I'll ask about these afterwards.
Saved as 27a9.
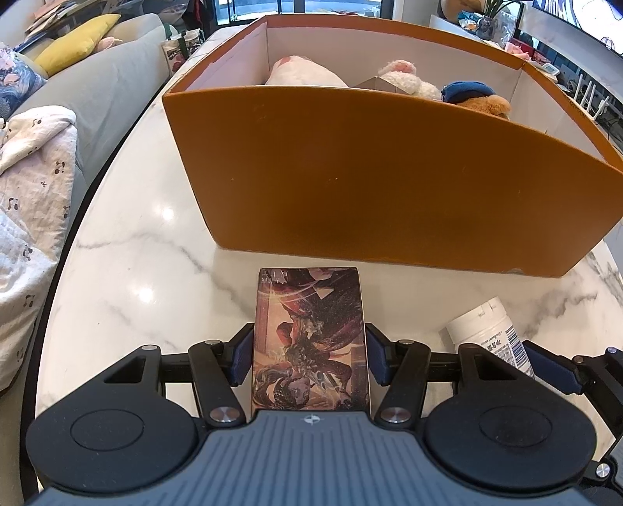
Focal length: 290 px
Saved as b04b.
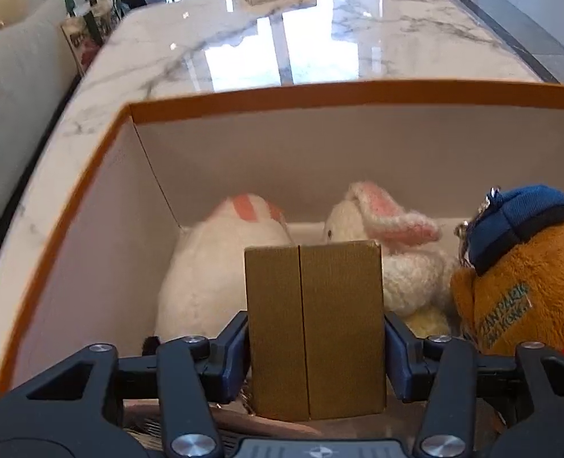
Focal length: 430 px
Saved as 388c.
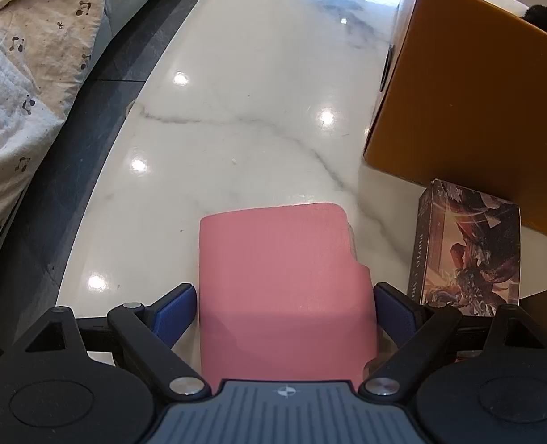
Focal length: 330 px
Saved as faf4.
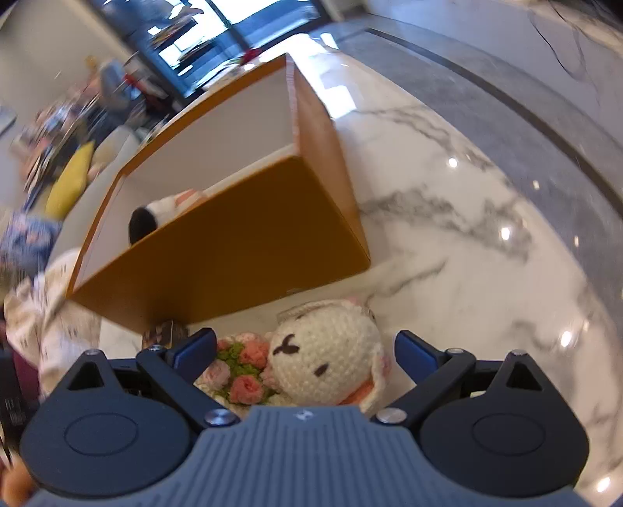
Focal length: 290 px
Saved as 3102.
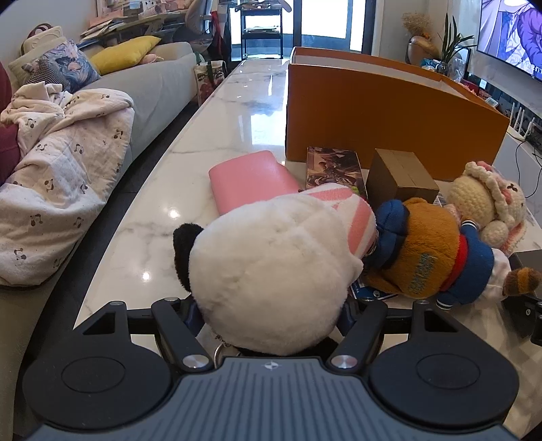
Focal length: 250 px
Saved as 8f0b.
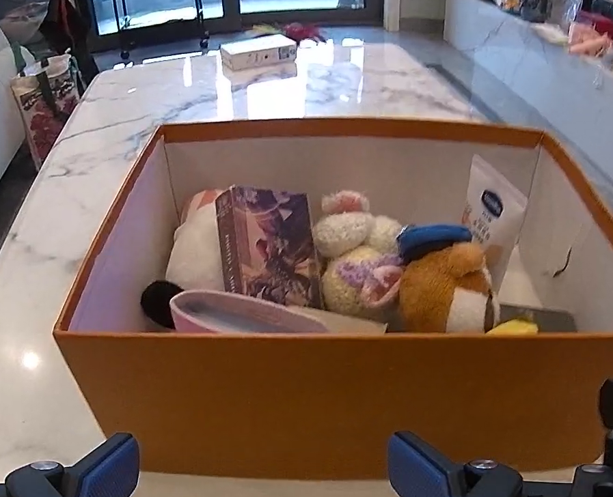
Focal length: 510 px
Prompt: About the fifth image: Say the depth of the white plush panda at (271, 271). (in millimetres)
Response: Approx. 87mm.

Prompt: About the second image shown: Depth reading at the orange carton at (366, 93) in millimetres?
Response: Approx. 193mm.

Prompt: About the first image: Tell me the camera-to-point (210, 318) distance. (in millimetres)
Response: Approx. 152mm.

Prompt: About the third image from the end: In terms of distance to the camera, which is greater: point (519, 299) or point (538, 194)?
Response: Point (538, 194).

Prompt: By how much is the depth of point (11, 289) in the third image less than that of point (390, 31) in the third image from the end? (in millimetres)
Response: 857mm.

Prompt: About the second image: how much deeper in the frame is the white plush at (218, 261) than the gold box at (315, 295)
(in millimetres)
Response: Approx. 70mm.

